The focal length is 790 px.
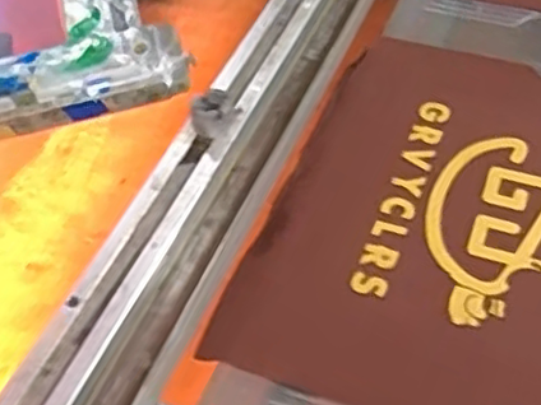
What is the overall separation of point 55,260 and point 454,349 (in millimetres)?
1128

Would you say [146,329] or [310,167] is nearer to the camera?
[146,329]

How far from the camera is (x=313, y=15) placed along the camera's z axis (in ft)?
2.71

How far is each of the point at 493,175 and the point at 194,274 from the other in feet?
0.87

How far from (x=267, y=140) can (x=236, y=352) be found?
21.1cm

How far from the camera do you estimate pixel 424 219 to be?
2.139ft

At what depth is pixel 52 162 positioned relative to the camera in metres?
1.69

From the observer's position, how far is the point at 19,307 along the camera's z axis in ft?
4.98

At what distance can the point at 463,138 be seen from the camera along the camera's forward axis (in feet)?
2.27

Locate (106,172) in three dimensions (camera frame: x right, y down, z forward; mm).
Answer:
(-330, -66, 1668)

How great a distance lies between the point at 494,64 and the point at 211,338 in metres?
0.38

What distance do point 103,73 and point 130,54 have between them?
0.71 inches

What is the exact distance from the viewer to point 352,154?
71.0cm

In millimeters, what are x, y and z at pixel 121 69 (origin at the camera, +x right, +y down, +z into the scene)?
(-81, -74, 442)

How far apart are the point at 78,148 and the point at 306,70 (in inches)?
39.84

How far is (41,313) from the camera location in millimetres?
1521

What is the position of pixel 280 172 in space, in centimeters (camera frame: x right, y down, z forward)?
(0.9, -2.8, 71.6)

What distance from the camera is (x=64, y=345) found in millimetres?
608

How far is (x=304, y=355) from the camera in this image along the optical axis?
1.948ft
